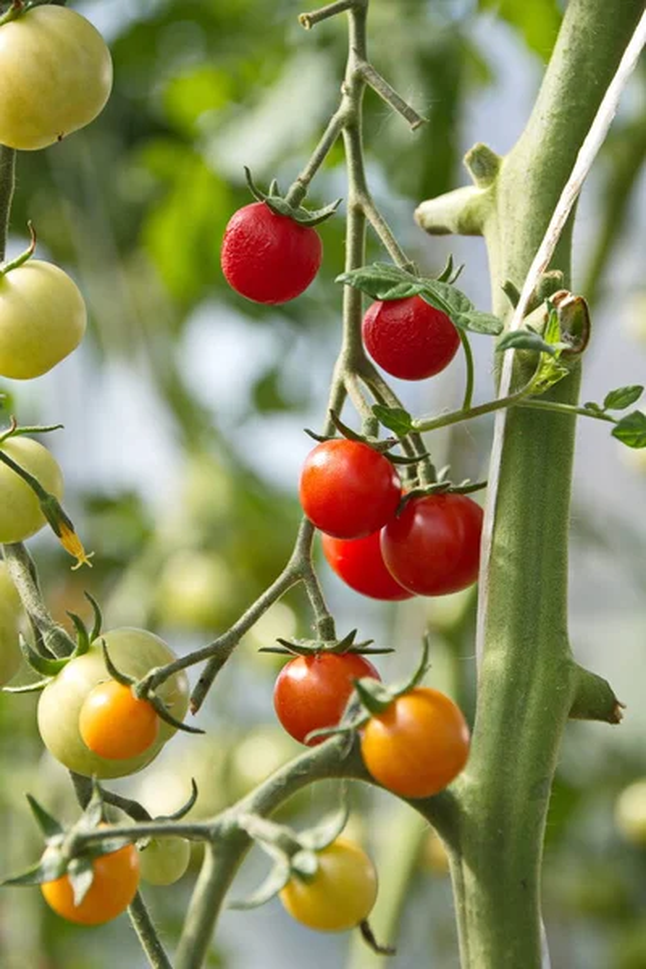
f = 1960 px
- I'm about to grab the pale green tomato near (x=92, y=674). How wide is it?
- 3.6 centimeters
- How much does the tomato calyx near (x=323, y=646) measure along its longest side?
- 3.1 centimeters
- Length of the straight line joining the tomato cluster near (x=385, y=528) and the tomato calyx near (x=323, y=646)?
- 3.9 centimeters
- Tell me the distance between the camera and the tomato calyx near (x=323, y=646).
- 45.8 centimeters
